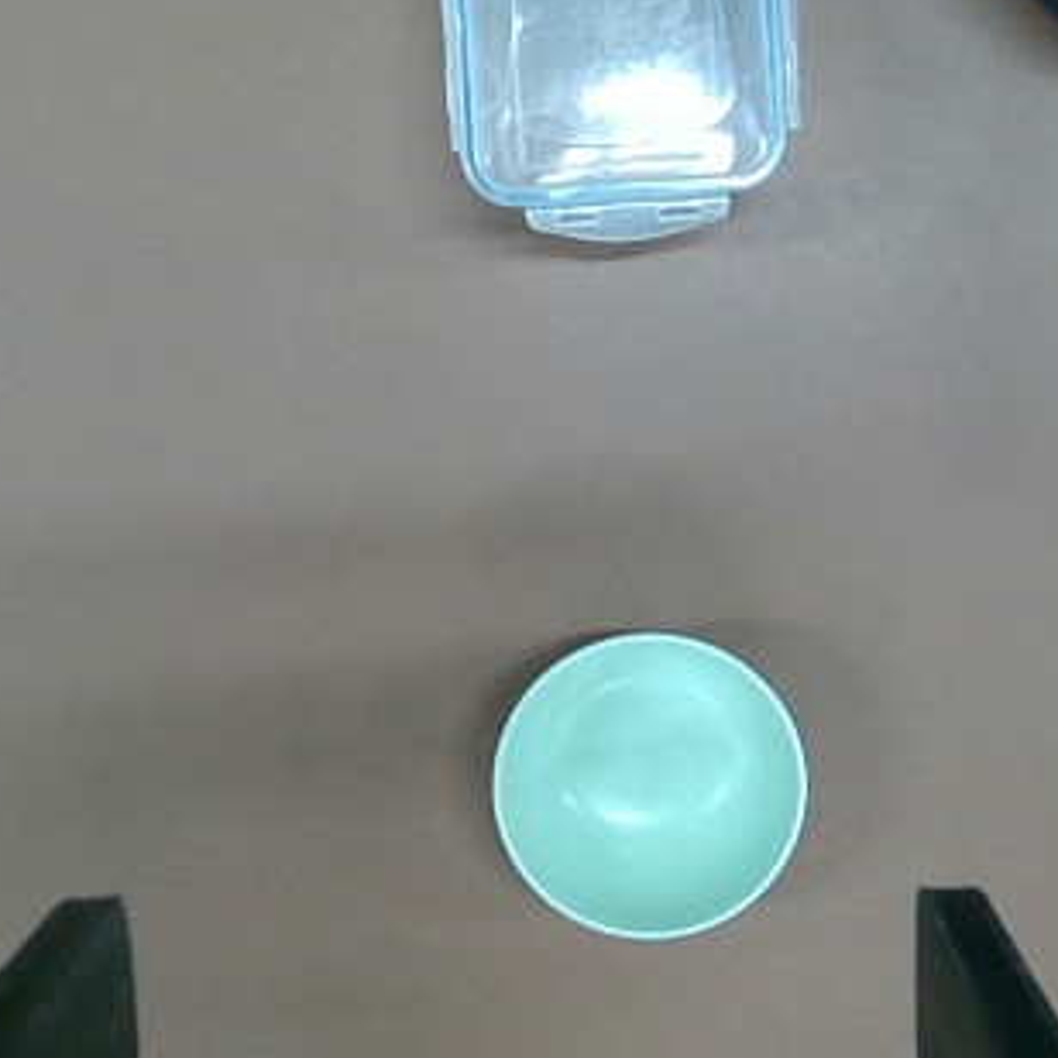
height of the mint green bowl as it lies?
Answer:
3.1 cm.
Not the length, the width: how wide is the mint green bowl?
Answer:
13.7 cm.
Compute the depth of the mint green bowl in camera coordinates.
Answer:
61.4 cm.
